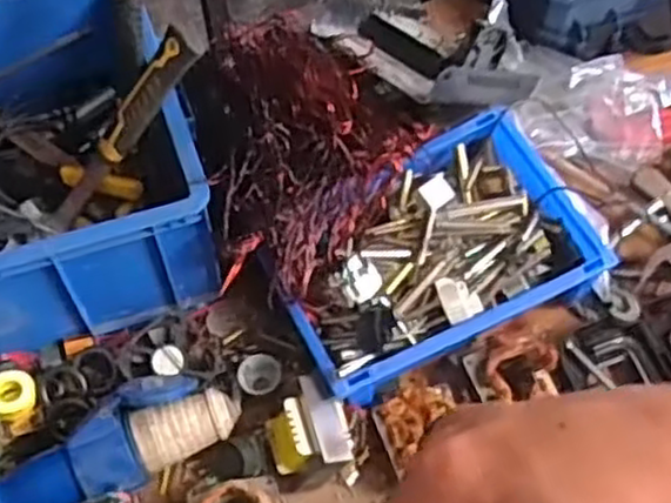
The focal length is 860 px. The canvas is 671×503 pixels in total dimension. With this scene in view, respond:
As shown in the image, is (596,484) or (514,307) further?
(514,307)

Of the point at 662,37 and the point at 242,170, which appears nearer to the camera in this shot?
the point at 242,170

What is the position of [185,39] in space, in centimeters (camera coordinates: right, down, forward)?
(-13.7, -19.3, 78.4)

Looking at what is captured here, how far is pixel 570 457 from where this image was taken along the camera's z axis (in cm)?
21.1

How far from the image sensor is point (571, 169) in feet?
3.257

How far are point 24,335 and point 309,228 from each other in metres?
0.311

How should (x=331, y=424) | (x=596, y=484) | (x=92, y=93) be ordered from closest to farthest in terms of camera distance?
(x=596, y=484), (x=331, y=424), (x=92, y=93)

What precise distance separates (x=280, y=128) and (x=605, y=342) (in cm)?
40.8

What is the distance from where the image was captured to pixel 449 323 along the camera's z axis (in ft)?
2.731

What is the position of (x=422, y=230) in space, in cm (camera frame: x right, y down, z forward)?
(8.8, -2.1, 87.2)

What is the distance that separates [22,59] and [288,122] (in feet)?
1.240

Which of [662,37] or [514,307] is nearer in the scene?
[514,307]

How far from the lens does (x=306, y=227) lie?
83.0cm

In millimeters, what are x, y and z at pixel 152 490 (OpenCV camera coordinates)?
(-177, 231, 832)

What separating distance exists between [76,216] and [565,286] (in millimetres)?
511

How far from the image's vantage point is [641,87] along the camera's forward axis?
103.0cm

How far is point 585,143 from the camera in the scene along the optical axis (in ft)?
3.319

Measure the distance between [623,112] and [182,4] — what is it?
2.373ft

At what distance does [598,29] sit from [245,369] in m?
0.591

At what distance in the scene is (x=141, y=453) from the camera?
0.778 meters

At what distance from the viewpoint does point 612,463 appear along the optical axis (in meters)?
0.207

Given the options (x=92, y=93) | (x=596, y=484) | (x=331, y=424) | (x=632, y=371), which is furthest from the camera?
(x=92, y=93)

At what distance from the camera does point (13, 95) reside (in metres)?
1.003
